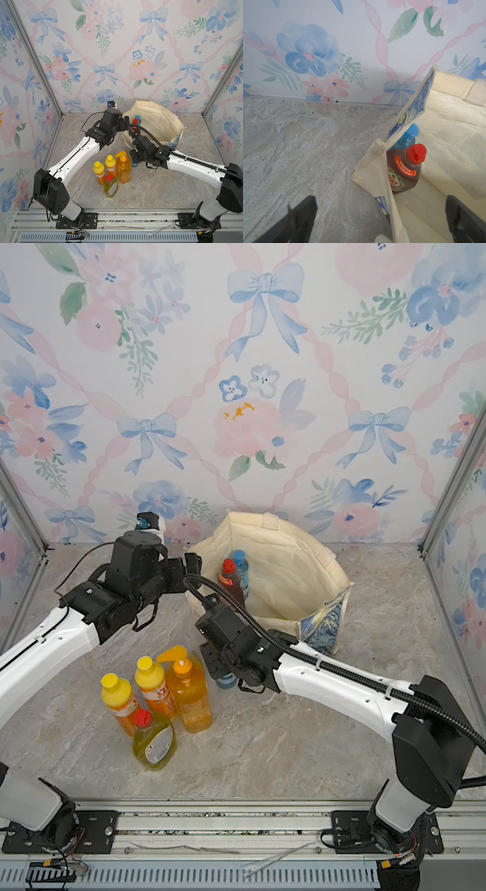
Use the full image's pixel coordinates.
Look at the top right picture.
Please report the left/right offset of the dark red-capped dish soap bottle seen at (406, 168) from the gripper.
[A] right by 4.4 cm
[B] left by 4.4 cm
[A] right by 4.4 cm
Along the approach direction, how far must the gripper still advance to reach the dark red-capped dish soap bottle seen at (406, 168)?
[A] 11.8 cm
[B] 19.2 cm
[A] 11.8 cm
